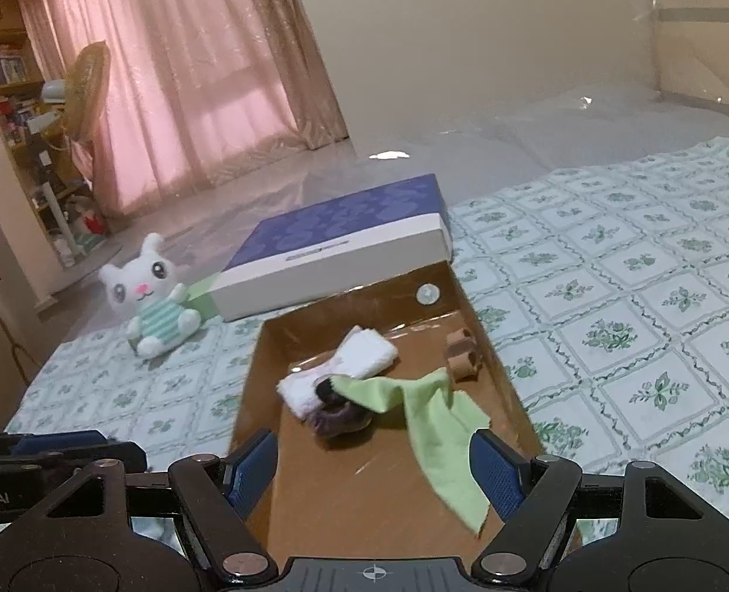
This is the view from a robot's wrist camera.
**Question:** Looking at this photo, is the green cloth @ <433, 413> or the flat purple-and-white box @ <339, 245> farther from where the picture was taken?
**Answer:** the flat purple-and-white box

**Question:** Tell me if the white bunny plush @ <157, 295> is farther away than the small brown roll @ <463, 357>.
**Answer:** yes

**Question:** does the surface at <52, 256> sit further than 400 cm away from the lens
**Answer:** no

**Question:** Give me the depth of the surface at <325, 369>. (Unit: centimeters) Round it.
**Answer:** 44 cm

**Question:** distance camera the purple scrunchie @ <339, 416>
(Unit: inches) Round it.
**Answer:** 14 in

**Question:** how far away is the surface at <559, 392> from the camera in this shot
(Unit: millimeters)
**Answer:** 336 mm

